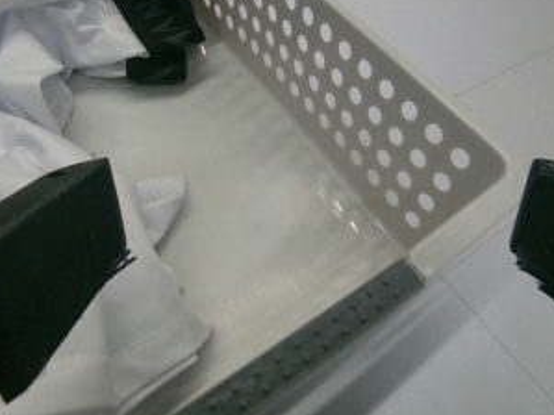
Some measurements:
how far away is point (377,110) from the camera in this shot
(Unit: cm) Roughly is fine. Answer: About 19 cm
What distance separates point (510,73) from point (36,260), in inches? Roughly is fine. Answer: About 14 in
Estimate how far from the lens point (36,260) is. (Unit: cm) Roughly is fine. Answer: About 6 cm
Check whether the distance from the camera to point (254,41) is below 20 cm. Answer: No
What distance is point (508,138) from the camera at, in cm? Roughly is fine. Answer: About 27 cm
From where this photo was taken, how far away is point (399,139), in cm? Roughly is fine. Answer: About 18 cm
